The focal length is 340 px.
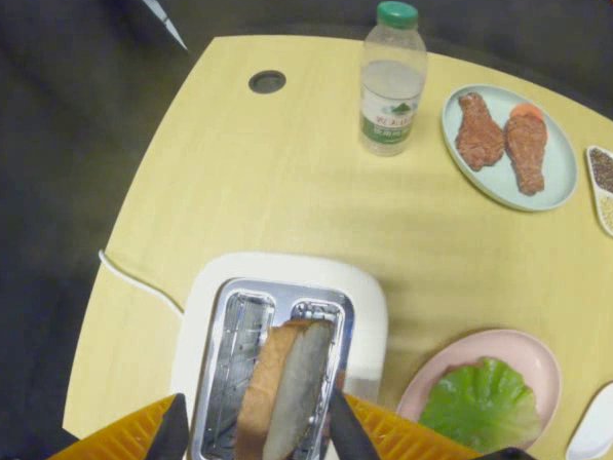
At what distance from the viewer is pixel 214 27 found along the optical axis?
53.9 cm

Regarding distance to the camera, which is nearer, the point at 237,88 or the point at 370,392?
the point at 370,392

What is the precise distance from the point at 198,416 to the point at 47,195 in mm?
508

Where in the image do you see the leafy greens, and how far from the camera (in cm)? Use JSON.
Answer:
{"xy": [482, 405], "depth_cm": 27.1}

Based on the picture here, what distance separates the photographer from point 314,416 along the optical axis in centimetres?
16.2

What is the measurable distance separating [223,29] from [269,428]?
0.720m

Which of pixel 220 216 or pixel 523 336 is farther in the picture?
pixel 220 216

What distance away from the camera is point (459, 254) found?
1.159ft

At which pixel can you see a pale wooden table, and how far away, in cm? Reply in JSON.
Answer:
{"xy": [315, 194], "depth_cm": 39.6}

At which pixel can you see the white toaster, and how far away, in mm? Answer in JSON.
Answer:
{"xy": [278, 379], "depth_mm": 126}

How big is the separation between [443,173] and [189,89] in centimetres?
41.6

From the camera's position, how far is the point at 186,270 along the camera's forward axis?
0.378 meters

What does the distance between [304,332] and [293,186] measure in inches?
10.99

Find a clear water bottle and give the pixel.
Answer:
(392,81)

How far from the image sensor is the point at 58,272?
1.651 ft

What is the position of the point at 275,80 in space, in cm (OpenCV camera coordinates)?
(-4.0, -26.9, 47.8)

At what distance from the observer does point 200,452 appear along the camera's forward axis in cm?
15.7

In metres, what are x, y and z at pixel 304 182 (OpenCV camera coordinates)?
(-0.002, -0.066, 0.404)

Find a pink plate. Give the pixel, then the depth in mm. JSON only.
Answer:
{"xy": [526, 353], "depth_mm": 286}

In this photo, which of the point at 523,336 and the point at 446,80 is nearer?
the point at 523,336

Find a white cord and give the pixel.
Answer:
[135, 280]

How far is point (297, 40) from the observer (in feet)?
1.710

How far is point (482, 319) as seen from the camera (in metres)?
0.324
